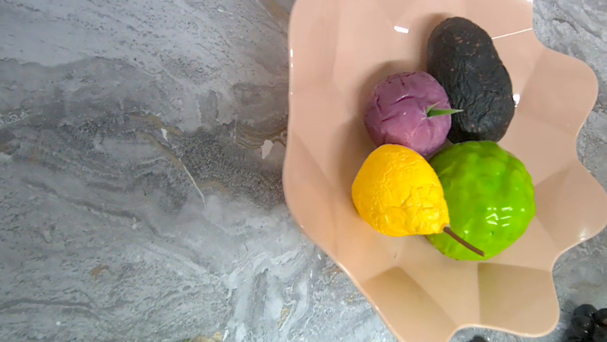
If the arm's fingers were set just wide enough for the lemon, would they be too narrow for the fruit bowl at (334, 77)?
1. no 2. yes

2. yes

For a product photo, which of the lemon or the fruit bowl at (334, 77) would fit in the smaller light tent?
1. the fruit bowl 2. the lemon

2. the lemon

If a gradient fades the image to black at its top edge, which of the lemon or the purple bumpy fruit at (407, 114) would be dimmed more?
1. the lemon 2. the purple bumpy fruit

2. the purple bumpy fruit

If the camera swivels sideways, in which direction, left or right, is the purple bumpy fruit at (407, 114) lost before it is ever centred?
1. left 2. right

1. left

Scanning the photo bottom row first and moving up, which gets encountered earlier, the purple bumpy fruit at (407, 114) or the lemon?
1. the purple bumpy fruit 2. the lemon

2. the lemon

